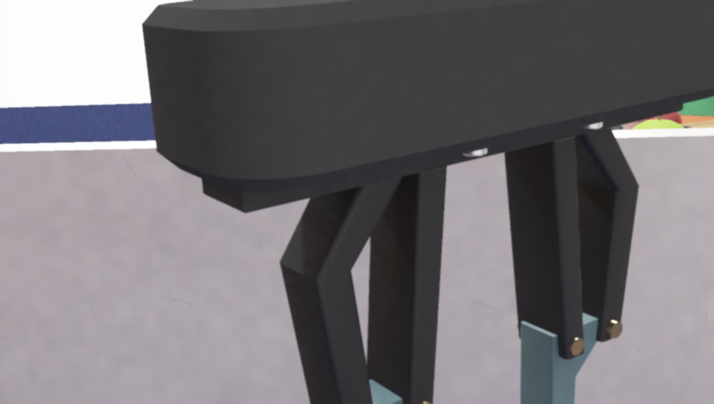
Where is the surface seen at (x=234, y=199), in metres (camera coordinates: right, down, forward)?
(-0.022, 0.000, 0.157)

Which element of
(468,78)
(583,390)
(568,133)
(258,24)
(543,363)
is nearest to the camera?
(258,24)

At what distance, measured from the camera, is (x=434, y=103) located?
154 millimetres

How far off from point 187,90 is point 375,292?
7.0cm

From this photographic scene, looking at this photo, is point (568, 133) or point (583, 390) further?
point (583, 390)

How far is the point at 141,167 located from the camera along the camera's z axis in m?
0.564

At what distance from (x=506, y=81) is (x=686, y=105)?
1074 millimetres

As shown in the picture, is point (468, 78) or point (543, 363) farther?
point (543, 363)

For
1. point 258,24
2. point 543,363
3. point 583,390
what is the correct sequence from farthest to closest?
point 583,390
point 543,363
point 258,24

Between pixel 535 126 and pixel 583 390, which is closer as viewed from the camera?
pixel 535 126

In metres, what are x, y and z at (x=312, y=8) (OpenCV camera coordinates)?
(-0.007, -0.031, 0.139)

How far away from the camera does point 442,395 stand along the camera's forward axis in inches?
22.79

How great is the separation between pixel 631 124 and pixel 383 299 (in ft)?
3.056

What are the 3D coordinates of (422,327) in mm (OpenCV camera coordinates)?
(14, 27, 185)

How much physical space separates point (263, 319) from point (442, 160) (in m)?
0.421

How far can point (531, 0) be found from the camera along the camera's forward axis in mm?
163

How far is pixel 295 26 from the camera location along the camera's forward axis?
0.136 m

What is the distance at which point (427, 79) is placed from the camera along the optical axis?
0.152 m

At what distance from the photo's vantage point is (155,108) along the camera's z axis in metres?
0.161

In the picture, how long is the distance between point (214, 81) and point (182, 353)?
0.487 metres

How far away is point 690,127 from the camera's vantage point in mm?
978

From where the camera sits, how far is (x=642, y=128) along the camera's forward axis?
85.4cm
